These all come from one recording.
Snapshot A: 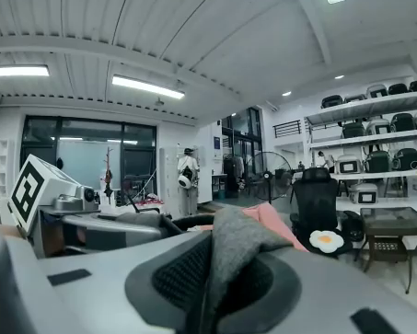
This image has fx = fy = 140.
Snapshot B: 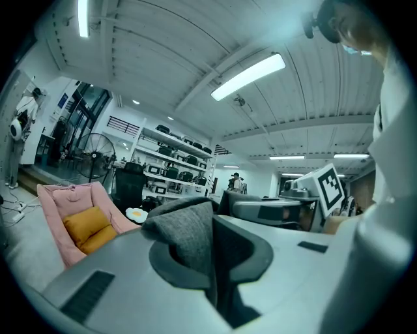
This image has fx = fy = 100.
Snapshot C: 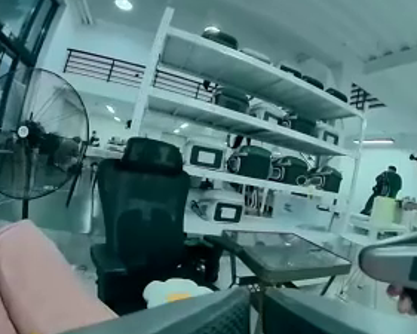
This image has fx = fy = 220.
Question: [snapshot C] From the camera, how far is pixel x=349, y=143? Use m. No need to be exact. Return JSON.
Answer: {"result_m": 5.1}

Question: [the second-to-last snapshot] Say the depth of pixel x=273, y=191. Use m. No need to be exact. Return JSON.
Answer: {"result_m": 4.9}

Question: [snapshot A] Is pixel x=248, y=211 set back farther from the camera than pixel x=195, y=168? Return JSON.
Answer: {"result": false}

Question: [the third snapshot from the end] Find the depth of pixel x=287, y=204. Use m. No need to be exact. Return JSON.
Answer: {"result_m": 3.1}

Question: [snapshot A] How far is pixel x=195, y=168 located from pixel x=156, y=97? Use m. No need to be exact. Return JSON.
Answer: {"result_m": 2.0}

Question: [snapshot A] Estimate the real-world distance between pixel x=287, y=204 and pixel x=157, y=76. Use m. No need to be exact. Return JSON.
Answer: {"result_m": 4.1}

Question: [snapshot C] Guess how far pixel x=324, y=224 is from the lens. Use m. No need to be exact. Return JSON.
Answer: {"result_m": 2.0}

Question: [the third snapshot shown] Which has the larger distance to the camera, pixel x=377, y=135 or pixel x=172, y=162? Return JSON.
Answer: {"result": "pixel x=377, y=135"}

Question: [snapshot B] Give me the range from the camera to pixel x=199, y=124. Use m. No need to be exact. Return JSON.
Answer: {"result_m": 2.9}

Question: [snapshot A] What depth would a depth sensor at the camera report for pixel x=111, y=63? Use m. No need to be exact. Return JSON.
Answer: {"result_m": 1.7}

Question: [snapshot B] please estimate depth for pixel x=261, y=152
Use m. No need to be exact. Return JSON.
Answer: {"result_m": 4.1}

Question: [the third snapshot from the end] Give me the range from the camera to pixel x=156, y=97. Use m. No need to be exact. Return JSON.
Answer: {"result_m": 3.0}

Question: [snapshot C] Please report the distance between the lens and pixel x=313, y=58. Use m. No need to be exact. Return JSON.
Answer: {"result_m": 2.7}

